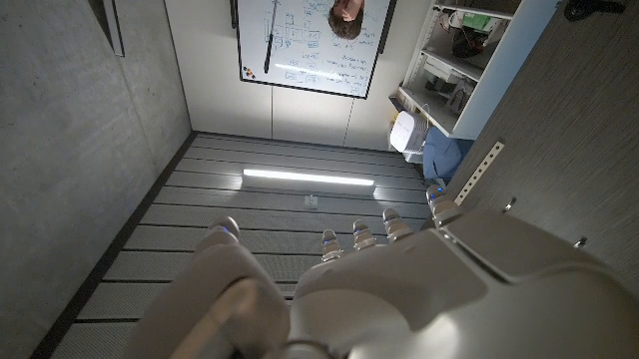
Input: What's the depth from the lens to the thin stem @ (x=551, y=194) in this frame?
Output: can't see any thin stem
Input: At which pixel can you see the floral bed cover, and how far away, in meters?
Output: not in this picture
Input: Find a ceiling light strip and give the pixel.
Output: (x=307, y=179)
